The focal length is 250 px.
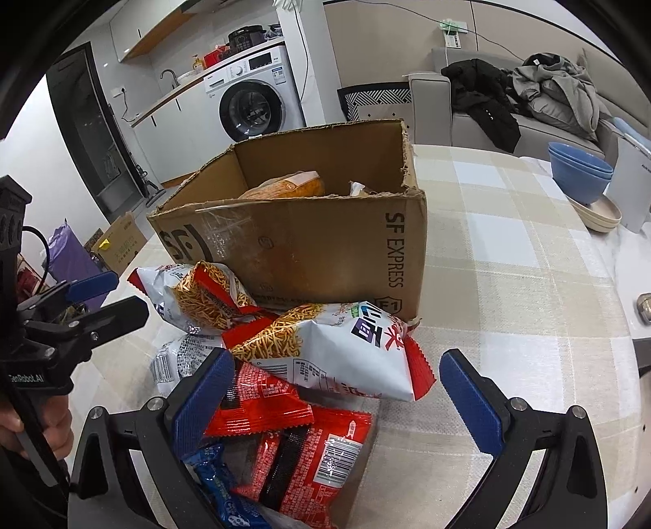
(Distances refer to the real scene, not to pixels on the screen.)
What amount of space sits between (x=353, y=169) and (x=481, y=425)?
26.3 cm

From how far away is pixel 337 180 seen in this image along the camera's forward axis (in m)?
0.27

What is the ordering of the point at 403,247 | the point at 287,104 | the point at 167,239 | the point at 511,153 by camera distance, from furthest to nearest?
1. the point at 287,104
2. the point at 511,153
3. the point at 167,239
4. the point at 403,247

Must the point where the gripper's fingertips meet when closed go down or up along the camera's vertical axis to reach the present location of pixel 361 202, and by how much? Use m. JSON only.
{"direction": "up", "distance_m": 0.073}

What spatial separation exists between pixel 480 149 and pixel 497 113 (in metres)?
0.26

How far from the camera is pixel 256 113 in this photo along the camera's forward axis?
4.820 ft

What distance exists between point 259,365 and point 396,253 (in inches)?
3.82

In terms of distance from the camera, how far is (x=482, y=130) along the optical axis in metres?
1.02

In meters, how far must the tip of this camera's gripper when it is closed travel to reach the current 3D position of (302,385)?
0.03

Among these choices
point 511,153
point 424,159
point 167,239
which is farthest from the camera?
point 511,153

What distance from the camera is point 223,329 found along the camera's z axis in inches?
6.45

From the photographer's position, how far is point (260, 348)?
0.417ft

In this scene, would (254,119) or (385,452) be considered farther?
(254,119)

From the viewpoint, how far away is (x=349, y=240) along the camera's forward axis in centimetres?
13.1

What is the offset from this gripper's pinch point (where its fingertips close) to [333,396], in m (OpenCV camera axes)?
(-0.004, 0.045, 0.036)

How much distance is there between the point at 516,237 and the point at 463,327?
144mm

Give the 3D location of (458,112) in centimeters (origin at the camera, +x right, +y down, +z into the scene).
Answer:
(66.7, -93.5, 102.3)

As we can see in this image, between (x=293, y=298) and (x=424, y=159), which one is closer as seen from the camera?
(x=293, y=298)

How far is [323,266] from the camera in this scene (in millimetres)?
152

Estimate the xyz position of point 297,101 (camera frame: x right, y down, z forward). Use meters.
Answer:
(-0.268, -1.226, 1.355)

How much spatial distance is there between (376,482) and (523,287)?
20.6cm

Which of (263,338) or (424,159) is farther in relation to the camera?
(424,159)

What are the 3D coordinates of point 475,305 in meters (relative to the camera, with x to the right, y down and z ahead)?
(0.118, 0.020, 0.190)

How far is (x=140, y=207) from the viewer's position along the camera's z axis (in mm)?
2097

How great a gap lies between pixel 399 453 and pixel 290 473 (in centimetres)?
7.0

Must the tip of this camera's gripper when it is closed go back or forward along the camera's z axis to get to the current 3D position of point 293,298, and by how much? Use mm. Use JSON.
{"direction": "forward", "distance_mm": 62}

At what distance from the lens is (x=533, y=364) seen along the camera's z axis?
0.470 feet
